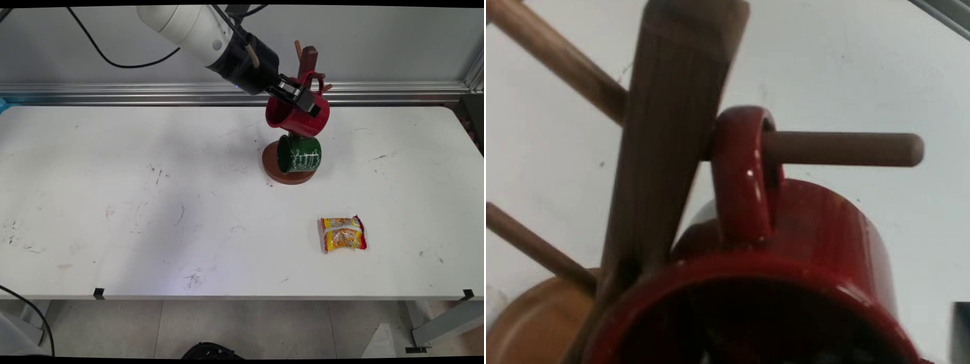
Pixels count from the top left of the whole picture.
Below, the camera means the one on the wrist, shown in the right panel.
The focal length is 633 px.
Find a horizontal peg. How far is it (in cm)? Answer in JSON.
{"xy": [842, 147], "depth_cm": 17.4}
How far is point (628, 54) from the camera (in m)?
0.540
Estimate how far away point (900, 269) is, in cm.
52.6
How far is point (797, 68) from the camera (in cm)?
59.8
